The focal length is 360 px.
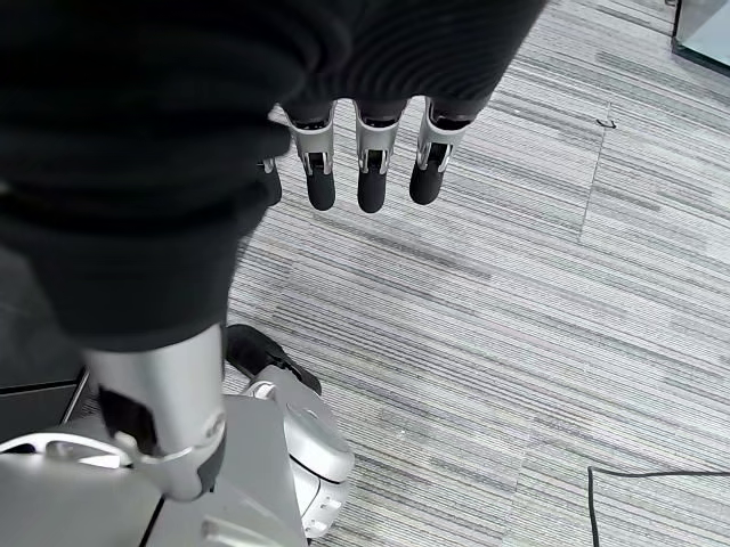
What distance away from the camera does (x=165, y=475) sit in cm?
8.3

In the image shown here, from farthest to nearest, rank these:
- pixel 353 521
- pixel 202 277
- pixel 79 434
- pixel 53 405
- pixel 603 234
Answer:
pixel 603 234, pixel 353 521, pixel 53 405, pixel 79 434, pixel 202 277

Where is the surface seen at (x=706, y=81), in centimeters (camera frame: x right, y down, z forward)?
(67.2, -39.4, 66.0)

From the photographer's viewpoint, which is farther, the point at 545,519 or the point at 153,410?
the point at 545,519

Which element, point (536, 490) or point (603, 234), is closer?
point (536, 490)

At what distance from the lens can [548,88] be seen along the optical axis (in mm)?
653

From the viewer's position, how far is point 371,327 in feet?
1.87

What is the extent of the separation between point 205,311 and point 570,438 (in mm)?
642

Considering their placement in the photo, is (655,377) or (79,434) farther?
(655,377)

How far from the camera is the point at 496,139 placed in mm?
634

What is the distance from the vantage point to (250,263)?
59.6 centimetres

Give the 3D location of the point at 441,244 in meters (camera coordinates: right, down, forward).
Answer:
(0.156, -0.077, 0.596)

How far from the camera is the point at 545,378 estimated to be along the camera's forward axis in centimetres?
56.3

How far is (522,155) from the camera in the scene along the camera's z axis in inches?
24.73

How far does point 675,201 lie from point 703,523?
0.52 metres

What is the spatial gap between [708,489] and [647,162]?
539mm

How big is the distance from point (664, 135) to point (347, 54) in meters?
0.83

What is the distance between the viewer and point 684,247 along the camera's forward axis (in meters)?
0.61

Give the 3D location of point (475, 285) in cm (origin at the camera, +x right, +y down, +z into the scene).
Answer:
(20.6, -0.9, 58.6)

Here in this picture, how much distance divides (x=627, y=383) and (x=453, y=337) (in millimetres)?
280

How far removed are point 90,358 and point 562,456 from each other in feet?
2.13

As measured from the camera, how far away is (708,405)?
561 millimetres

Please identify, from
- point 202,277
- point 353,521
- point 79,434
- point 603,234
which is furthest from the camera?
point 603,234
